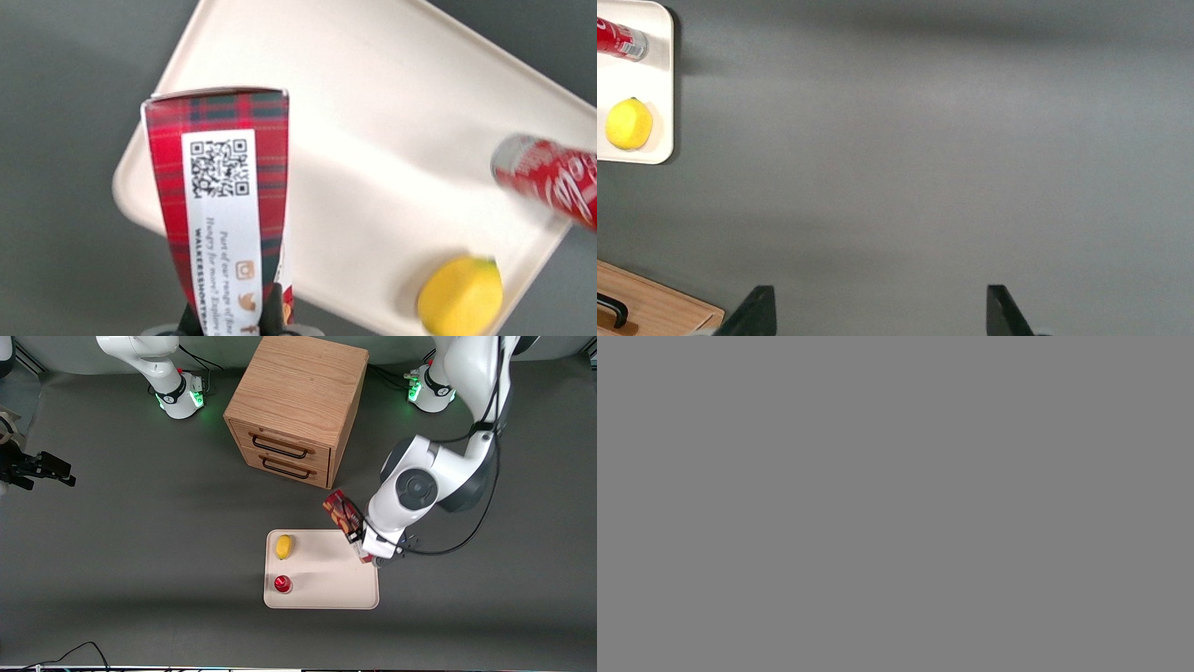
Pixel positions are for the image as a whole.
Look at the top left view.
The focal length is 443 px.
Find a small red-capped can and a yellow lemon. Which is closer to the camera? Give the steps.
Small red-capped can: pixel (565, 187), depth ≈ 30.5 cm
Yellow lemon: pixel (459, 298), depth ≈ 37.5 cm
Compare the depths: 30.5 < 37.5
Closer: small red-capped can
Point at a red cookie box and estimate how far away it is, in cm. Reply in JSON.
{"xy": [222, 211], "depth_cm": 12.4}
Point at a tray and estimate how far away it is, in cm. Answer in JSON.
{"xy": [377, 108], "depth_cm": 37.0}
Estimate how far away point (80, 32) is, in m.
0.339
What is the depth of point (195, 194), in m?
0.123
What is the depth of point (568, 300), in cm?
43.1
